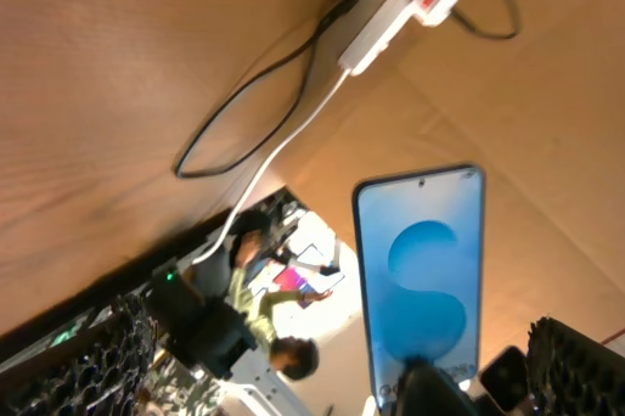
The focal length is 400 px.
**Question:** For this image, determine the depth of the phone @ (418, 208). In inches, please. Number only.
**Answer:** 8.8

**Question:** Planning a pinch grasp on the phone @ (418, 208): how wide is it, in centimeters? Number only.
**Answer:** 7.5

